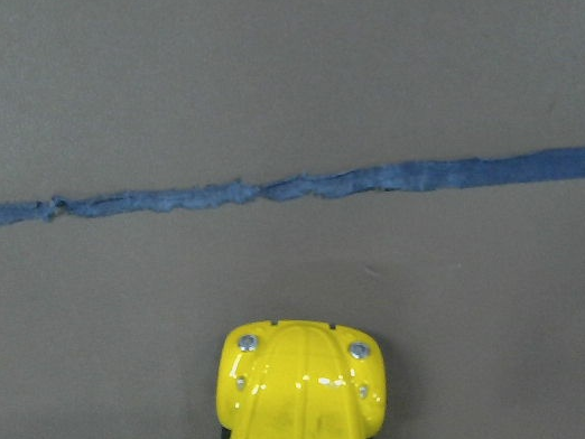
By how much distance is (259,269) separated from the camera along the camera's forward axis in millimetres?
167

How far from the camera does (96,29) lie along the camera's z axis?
0.542 ft

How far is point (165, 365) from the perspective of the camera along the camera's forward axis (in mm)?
169

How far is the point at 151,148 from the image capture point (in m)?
0.17

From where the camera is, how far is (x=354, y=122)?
16.4 cm

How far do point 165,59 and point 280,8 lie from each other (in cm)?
4.0

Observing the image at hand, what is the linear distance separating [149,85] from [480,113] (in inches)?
4.12

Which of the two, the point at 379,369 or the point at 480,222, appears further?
the point at 480,222

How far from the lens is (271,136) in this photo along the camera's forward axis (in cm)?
16.5

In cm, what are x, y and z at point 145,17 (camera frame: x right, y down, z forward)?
(-4.7, -6.5, 16.5)

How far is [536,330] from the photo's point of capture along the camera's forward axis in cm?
16.5

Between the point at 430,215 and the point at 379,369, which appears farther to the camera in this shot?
the point at 430,215

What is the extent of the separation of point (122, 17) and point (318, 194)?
8.4 centimetres

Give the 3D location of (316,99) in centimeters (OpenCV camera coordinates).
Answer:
(0.8, -3.8, 16.4)

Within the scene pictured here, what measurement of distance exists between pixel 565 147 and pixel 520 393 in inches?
3.09

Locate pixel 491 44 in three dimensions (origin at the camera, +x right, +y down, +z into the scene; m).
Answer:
(0.062, -0.055, 0.162)

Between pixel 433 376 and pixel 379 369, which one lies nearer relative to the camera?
pixel 379 369

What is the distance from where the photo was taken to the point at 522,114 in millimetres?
163

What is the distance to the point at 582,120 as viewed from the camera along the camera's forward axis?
0.16 meters

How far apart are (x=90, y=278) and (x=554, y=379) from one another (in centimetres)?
15.1

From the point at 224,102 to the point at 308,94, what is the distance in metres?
0.03
